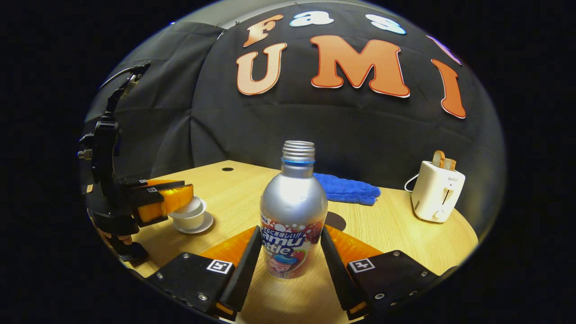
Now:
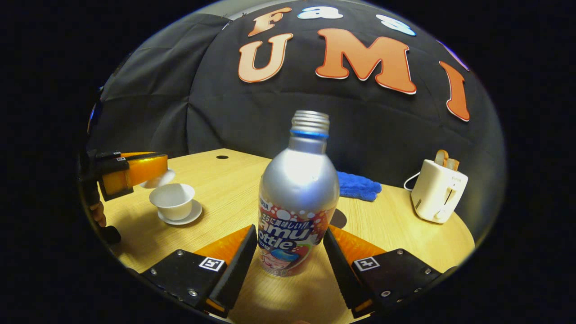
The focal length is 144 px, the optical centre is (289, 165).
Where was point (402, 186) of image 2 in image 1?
[402, 188]
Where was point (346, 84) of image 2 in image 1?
[341, 93]
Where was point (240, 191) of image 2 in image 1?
[247, 201]
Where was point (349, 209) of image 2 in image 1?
[349, 213]
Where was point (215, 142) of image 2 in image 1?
[219, 154]
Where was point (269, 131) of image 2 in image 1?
[271, 142]
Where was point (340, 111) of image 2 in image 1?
[337, 119]
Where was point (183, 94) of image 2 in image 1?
[185, 107]
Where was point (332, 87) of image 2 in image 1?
[328, 96]
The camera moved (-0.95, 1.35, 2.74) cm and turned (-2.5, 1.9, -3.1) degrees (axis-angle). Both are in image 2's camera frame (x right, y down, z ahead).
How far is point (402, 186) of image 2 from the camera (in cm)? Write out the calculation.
Match in image 1: (402, 188)
Lens distortion: too large to triangulate
Depth by eye ≈ 43.3 cm
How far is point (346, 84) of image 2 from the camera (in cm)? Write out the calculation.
Match in image 1: (341, 93)
Lens distortion: too large to triangulate
Depth by eye ≈ 38.0 cm
